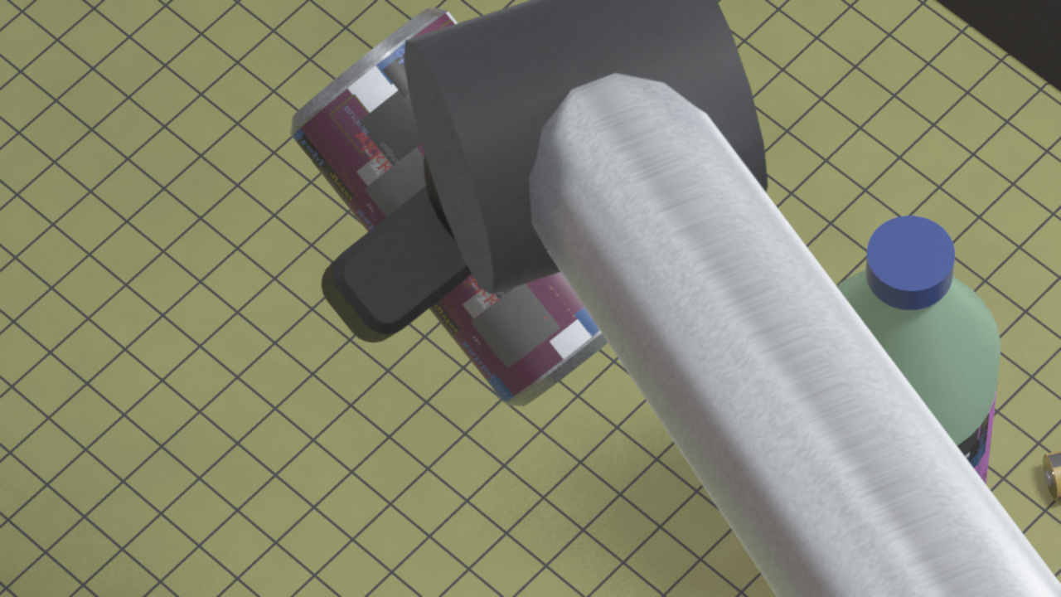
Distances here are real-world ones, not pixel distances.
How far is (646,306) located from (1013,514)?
65.9 cm

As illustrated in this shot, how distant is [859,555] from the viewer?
3.501 ft

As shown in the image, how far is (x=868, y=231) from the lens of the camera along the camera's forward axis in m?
1.87

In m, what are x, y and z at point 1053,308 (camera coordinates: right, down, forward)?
(0.203, 0.004, 1.850)

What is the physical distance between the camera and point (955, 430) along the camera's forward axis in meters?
1.67

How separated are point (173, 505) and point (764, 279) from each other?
69.7cm

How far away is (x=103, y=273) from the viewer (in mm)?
1870

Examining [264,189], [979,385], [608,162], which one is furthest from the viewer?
[264,189]

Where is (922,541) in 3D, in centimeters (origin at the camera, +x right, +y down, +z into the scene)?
(8.8, 5.4, 106.1)

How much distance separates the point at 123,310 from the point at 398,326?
0.47m

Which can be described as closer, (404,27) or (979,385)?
(404,27)

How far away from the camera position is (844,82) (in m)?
1.91

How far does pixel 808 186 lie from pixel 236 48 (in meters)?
0.24

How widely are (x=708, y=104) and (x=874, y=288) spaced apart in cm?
39.1

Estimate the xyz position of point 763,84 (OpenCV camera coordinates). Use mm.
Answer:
(94, -86, 1906)

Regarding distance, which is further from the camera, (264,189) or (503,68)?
(264,189)

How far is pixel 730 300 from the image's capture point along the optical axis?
1.15 metres

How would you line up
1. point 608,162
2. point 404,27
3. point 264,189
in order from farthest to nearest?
point 264,189
point 404,27
point 608,162

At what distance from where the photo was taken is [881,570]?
3.478 feet

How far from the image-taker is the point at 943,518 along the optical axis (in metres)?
1.07

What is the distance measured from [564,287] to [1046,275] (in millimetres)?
372

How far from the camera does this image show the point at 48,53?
192.4 centimetres

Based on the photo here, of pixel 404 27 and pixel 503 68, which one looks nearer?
pixel 503 68
